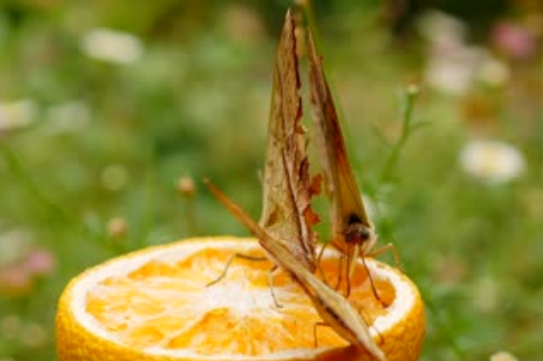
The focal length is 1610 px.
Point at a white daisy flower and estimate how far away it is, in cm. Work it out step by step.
Position in the image: (492, 160)
Endpoints: (460, 155), (525, 166)
Size in pixels = sqrt((525 - 460)^2 + (166 - 155)^2) = 66 px
Actual size: about 2.1 cm
Distance from the camera = focal length * actual size / size in pixels = 1610 * 2.1 / 66 = 51.2 cm
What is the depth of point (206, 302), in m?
0.294
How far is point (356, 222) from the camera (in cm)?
29.3
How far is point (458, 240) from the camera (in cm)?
51.0
